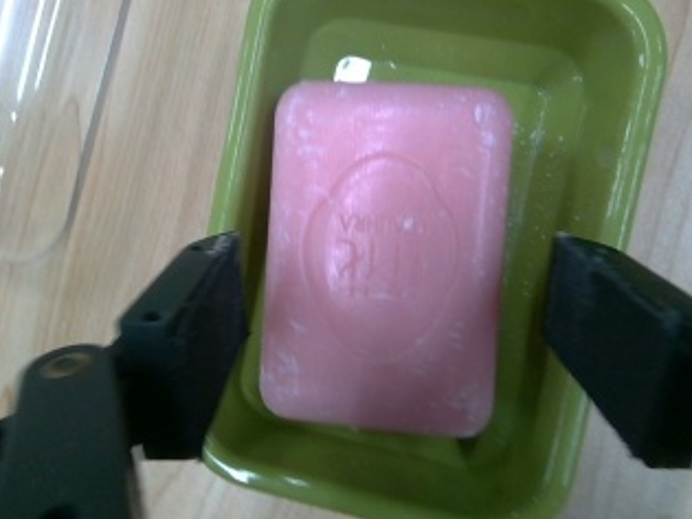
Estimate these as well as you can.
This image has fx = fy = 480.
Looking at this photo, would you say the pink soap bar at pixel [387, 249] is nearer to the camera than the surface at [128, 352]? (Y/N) N
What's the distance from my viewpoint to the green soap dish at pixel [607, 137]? Roughly 10.4 centimeters.
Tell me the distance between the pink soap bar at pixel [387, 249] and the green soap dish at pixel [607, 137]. About 5.5 centimeters.
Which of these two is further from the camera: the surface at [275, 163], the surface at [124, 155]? I think the surface at [124, 155].
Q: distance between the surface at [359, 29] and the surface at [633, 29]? Approximately 6.1 centimeters.
